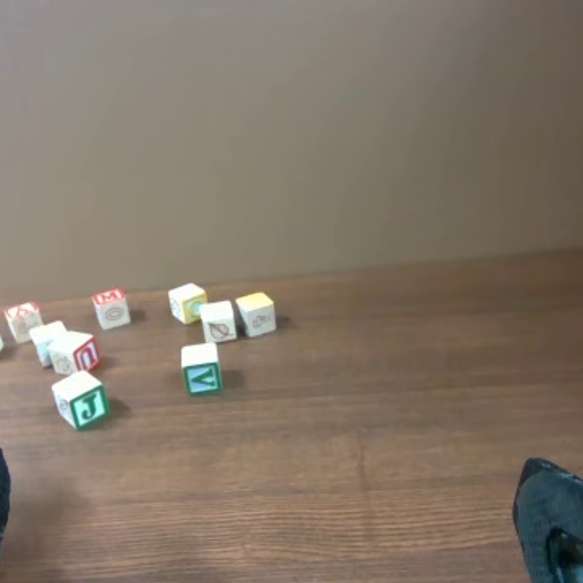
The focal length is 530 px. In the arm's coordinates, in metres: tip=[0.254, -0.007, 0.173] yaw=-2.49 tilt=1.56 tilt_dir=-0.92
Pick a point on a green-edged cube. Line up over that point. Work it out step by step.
Green-edged cube: pixel (200, 363)
Going straight down, the gripper lands: below the picture
Offset right in the picture ≈ -0.067 m
Offset up in the picture ≈ 0.293 m
Picture right, in the arm's axes = (cos(yaw), sin(yaw)) = (cos(-2.49), sin(-2.49)) = (-0.795, -0.606)
Picture up, in the arm's axes = (-sin(yaw), cos(yaw)) = (0.606, -0.795)
Move = offset right × picture right + offset up × picture up = -0.067 × (-0.795, -0.606) + 0.293 × (0.606, -0.795) = (0.231, -0.192) m
Target = tip + move = (0.254, -0.007) + (0.231, -0.192) = (0.485, -0.199) m
Distance to move = √(0.231² + (-0.192)²) = 0.300 m
Lined up to begin with (within 0.02 m)? 0.300 ≥ 0.02, so no
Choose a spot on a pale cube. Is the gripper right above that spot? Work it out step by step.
Pale cube: pixel (255, 305)
Going straight down, the gripper lands: below the picture
Offset right in the picture ≈ -0.024 m
Offset up in the picture ≈ 0.388 m
Picture right, in the arm's axes = (cos(yaw), sin(yaw)) = (cos(-2.49), sin(-2.49)) = (-0.795, -0.606)
Picture up, in the arm's axes = (-sin(yaw), cos(yaw)) = (0.606, -0.795)
Move = offset right × picture right + offset up × picture up = -0.024 × (-0.795, -0.606) + 0.388 × (0.606, -0.795) = (0.254, -0.294) m
Target = tip + move = (0.254, -0.007) + (0.254, -0.294) = (0.508, -0.301) m
Distance to move = √(0.254² + (-0.294)²) = 0.389 m
Lined up (within 0.02 m)? 0.389 ≥ 0.02, so no
